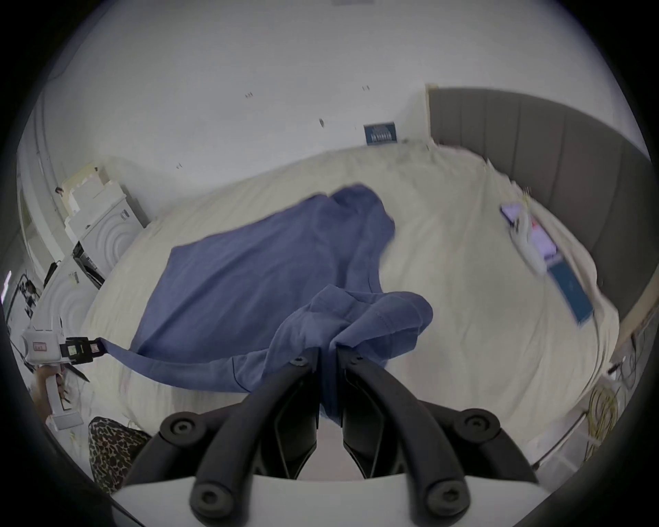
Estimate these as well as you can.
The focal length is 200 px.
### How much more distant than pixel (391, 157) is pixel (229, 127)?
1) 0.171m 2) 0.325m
1

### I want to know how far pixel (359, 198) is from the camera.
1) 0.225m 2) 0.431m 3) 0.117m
2

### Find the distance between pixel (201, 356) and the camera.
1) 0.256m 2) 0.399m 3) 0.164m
1

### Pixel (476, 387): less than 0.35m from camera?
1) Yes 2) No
1

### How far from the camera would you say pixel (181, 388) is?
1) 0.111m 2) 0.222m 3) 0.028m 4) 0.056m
2

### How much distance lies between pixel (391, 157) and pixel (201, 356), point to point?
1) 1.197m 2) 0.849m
2

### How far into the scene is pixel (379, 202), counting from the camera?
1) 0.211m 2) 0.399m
2

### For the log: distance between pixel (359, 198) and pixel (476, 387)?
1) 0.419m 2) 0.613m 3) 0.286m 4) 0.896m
1

